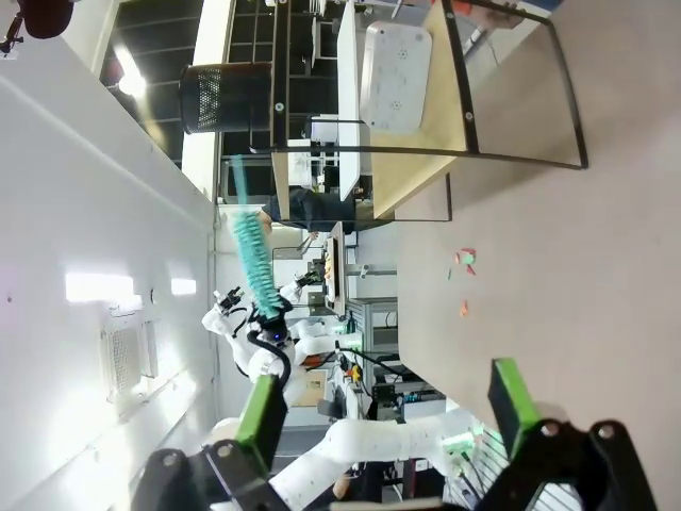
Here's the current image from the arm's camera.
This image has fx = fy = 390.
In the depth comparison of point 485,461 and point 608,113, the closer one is point 608,113.
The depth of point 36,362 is 1771mm.
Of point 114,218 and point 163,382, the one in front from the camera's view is point 114,218.
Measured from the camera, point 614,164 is 320mm away.
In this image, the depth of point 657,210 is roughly 265mm.
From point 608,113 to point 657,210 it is 123mm.
